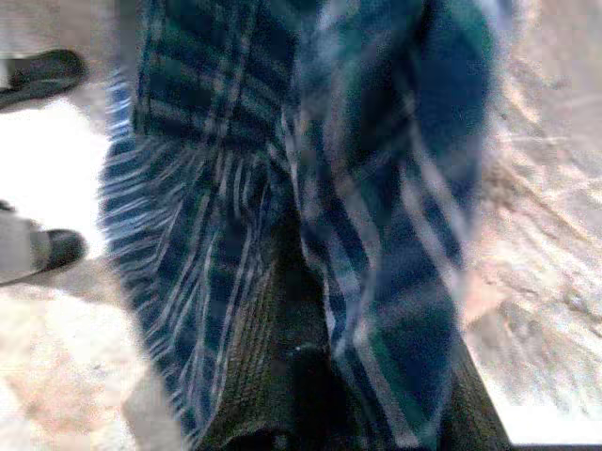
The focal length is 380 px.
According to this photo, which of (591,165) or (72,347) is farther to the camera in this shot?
(591,165)

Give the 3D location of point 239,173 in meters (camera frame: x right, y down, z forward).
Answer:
(-0.017, -0.013, 0.109)

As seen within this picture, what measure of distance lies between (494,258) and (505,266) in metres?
0.04

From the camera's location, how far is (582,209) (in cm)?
109.2

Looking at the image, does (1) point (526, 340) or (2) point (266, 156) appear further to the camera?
(1) point (526, 340)

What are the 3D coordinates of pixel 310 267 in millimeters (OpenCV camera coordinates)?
(2, 8, 66)

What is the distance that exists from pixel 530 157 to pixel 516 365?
55.5 cm

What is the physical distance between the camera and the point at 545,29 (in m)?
1.05

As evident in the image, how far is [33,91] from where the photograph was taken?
0.64 metres

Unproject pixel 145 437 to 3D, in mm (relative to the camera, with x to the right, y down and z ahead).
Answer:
(-279, 390, 684)

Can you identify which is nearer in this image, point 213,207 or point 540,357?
point 213,207

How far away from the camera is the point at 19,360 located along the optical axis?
2.034 ft

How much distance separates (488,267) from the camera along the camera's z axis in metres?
0.97

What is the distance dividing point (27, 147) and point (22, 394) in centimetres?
40.6

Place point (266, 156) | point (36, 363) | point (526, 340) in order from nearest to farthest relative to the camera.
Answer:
1. point (266, 156)
2. point (36, 363)
3. point (526, 340)

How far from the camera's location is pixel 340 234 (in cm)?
6.5

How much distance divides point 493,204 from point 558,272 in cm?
30.1

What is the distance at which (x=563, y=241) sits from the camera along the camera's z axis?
3.496 feet

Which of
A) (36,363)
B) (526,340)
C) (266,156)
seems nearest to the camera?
(266,156)

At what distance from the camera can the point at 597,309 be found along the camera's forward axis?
111.3cm

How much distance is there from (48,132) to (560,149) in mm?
1230

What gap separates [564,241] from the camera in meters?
1.07

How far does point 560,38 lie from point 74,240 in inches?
51.31
